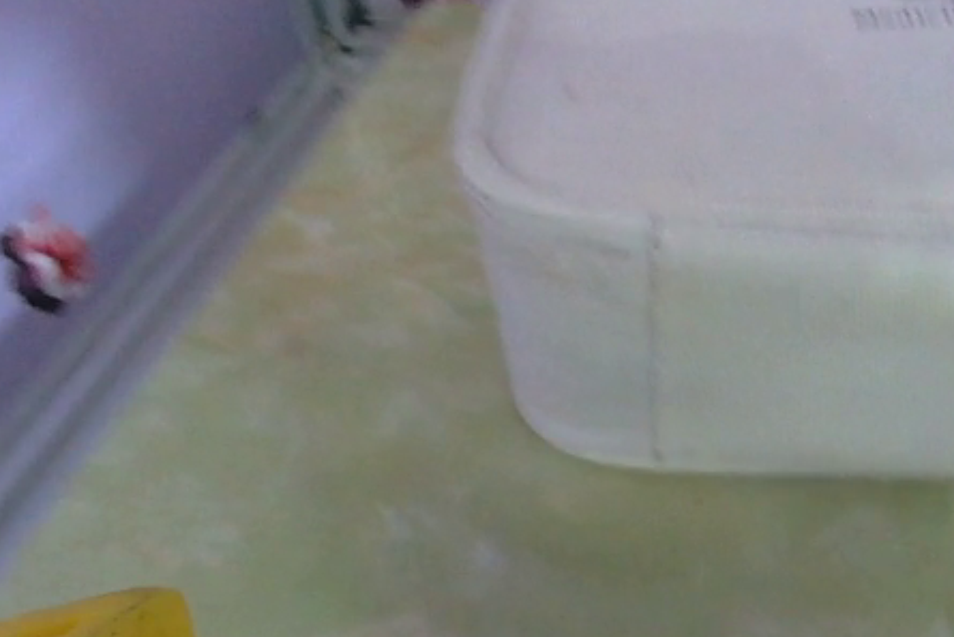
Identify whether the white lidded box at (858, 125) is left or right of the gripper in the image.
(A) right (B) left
A

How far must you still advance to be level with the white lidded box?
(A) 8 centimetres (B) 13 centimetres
B

